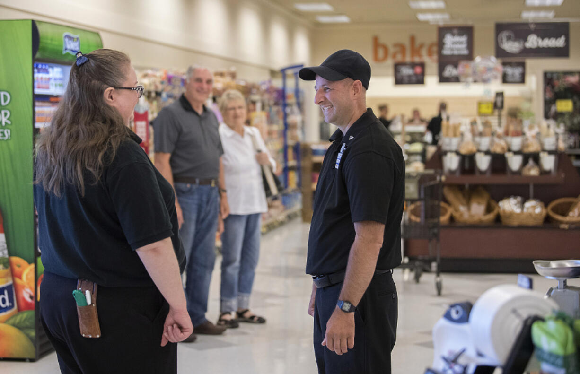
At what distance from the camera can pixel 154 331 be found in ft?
6.59

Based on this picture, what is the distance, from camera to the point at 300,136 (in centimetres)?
1223

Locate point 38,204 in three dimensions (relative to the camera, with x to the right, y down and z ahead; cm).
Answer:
(-80, 5, 207)

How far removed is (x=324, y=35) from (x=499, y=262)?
38.5 feet

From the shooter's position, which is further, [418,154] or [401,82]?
[401,82]

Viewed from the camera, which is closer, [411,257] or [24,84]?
[24,84]

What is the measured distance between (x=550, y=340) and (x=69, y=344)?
4.58 feet

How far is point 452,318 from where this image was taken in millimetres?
1475

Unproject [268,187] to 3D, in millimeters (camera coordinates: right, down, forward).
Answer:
(-170, 7, 5117)

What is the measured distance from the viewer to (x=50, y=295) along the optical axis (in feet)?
6.51

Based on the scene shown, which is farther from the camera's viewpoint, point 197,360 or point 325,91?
point 197,360

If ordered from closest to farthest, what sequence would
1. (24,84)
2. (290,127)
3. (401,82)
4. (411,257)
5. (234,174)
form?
1. (24,84)
2. (234,174)
3. (411,257)
4. (290,127)
5. (401,82)

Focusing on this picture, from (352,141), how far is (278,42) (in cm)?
1254

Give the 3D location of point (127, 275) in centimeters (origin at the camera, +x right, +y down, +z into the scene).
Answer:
(-49, 27, 196)

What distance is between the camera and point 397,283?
21.4 ft

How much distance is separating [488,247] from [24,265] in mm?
4615

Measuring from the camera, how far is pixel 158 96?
262 inches

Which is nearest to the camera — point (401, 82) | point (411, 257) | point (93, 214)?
point (93, 214)

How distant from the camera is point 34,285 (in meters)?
4.22

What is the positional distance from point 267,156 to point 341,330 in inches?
122

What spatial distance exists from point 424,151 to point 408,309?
22.9 ft

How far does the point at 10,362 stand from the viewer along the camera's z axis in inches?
166

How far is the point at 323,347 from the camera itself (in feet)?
7.37
